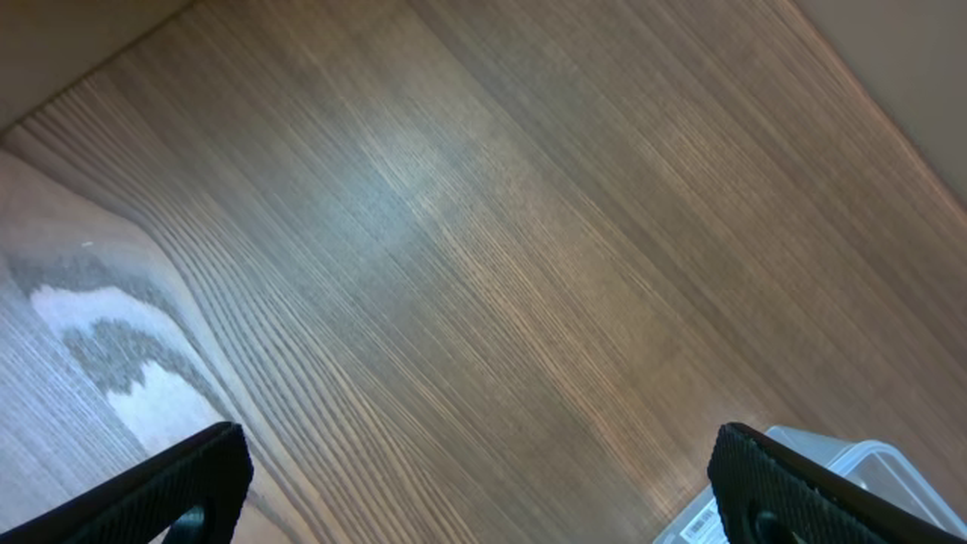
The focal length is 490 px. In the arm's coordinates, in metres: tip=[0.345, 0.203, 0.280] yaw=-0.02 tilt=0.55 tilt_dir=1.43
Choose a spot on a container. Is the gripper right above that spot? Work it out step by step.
Container: pixel (871, 463)
Where the gripper would land: (457, 350)
Offset right in the image: about 0.269 m
Offset up in the image: about -0.068 m
Image right, in the arm's axes = (cos(yaw), sin(yaw)) = (cos(-0.02), sin(-0.02)) = (1.000, -0.020)
Image up, in the arm's axes = (-sin(yaw), cos(yaw)) = (0.020, 1.000)
Move = offset right * image right + offset up * image up = 0.269 * (1.000, -0.020) + (-0.068) * (0.020, 1.000) = (0.268, -0.073) m
Goal = tip + move = (0.345, 0.203) + (0.268, -0.073) = (0.613, 0.130) m
Length of the move = sqrt(0.268^2 + (-0.073)^2) = 0.278 m
Lined up (within 0.02 m)? 0.278 >= 0.02, so no
